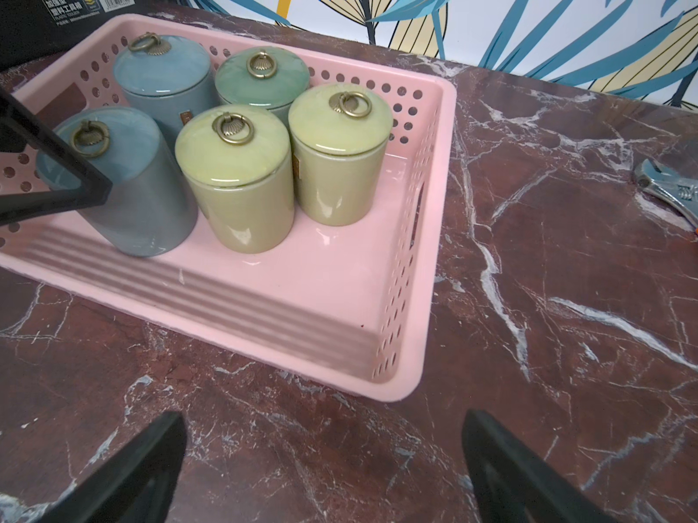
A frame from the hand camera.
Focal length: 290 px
Guess how far the pink basket at x=319, y=290 is from the lens. [cm] Roughly is fine.
Answer:
Around 25 centimetres.
Gripper aimed at the pink basket at x=319, y=290, within 3 centimetres?
Answer:
No.
